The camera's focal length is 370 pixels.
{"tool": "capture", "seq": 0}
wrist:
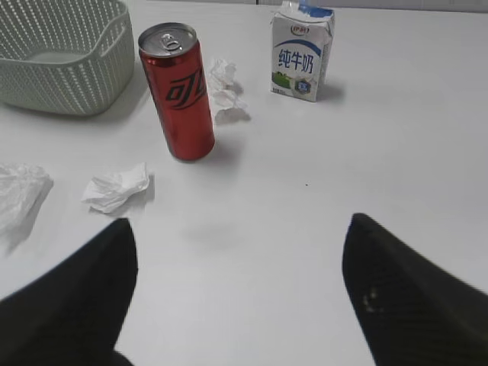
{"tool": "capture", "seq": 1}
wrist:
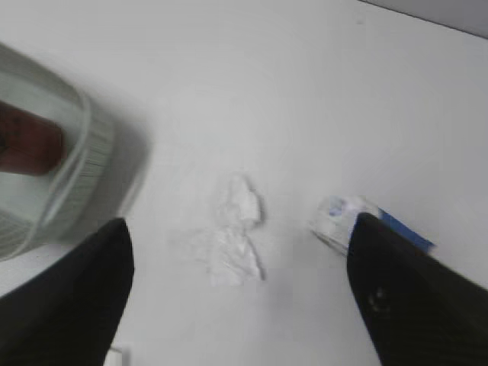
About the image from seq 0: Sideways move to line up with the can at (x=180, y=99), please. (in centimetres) Left by 5.5 centimetres
